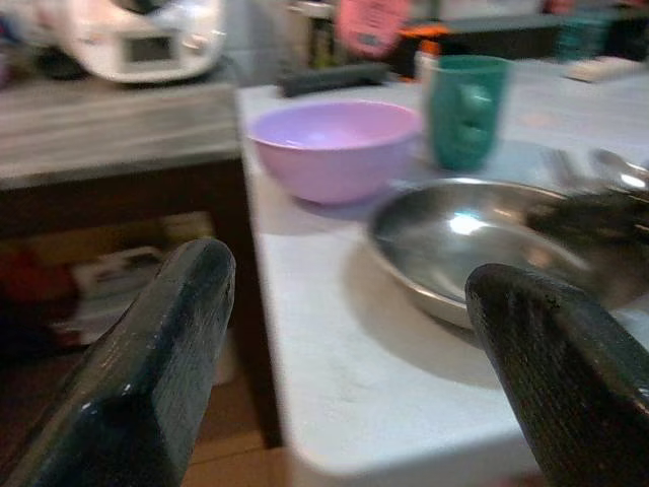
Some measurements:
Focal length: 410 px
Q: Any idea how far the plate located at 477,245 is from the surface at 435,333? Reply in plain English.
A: From the plate located at 477,245 to the surface at 435,333 it is 88 mm.
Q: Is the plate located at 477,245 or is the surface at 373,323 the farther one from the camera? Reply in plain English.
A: Looking at the plate located at 477,245 and the surface at 373,323, the one further back is the plate located at 477,245.
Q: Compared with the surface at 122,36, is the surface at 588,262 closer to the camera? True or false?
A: True.
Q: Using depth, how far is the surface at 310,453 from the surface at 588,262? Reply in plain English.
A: The vector from the surface at 310,453 to the surface at 588,262 has a length of 202 mm.
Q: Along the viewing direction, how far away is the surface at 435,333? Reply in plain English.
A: The range from the camera to the surface at 435,333 is 222 mm.
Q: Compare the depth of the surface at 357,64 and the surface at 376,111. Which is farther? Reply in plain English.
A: Of the surface at 357,64 and the surface at 376,111, the camera is farther from the surface at 357,64.
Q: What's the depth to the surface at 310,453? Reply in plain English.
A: From where the picture was taken, the surface at 310,453 is about 170 mm away.
